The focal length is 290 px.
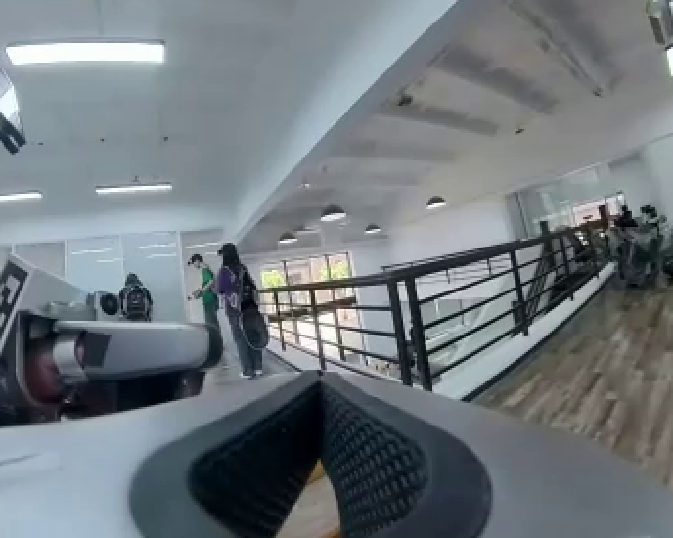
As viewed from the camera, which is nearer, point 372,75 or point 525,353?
point 372,75

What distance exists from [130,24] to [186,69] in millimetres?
880

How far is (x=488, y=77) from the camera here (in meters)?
3.742

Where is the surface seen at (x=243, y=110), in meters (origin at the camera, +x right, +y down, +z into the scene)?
(-1.346, -2.271, 3.772)

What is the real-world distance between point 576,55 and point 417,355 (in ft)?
15.551

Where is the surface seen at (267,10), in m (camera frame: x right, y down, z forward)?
(-0.658, -2.463, 2.162)

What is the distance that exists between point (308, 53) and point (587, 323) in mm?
3896

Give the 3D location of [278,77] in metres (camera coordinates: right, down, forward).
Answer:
(-0.649, -2.159, 2.885)

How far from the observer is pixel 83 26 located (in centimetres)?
164.3

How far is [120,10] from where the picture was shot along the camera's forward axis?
1.664m

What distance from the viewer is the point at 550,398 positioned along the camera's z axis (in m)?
1.648

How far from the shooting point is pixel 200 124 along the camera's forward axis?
12.689ft

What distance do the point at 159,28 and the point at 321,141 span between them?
2049mm

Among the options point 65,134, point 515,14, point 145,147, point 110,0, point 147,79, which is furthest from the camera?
point 145,147

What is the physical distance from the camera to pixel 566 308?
3.146 m

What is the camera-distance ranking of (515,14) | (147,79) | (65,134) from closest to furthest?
(515,14)
(147,79)
(65,134)

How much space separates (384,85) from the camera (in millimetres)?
1585

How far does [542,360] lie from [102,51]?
162.42 inches

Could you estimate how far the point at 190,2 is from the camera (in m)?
1.857

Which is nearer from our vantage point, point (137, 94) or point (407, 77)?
point (407, 77)

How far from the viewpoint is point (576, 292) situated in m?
3.652

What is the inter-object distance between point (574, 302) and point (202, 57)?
537.4 centimetres

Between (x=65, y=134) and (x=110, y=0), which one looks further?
(x=65, y=134)
